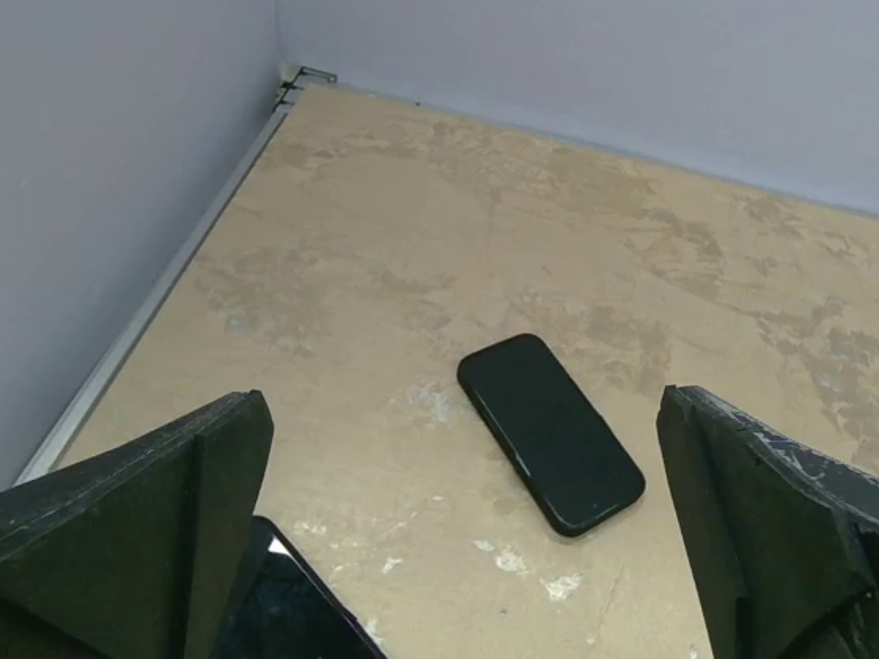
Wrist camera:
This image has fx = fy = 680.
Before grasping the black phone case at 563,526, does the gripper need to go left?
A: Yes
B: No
B: No

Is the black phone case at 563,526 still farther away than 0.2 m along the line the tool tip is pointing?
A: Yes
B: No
B: No

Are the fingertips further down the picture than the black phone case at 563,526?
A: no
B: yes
A: no

